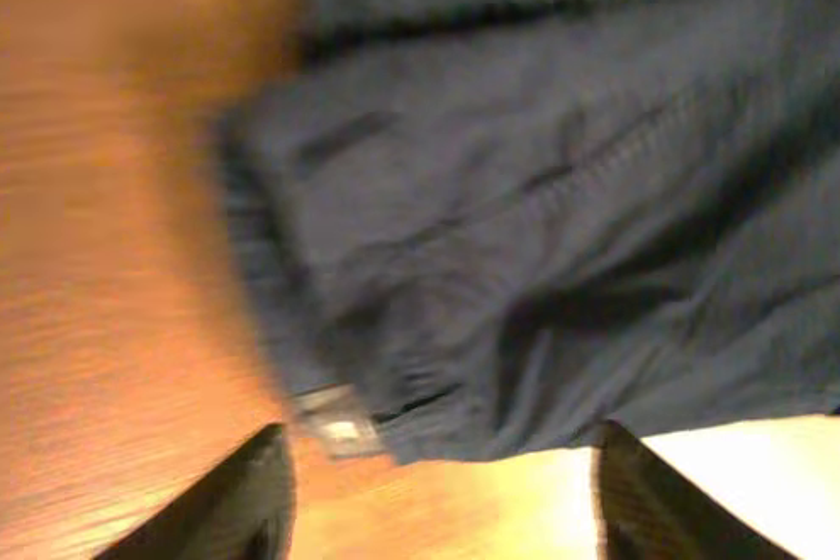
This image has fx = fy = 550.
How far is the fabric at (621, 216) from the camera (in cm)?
28.5
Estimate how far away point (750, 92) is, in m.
0.29
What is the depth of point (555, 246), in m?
0.28
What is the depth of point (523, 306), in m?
0.28
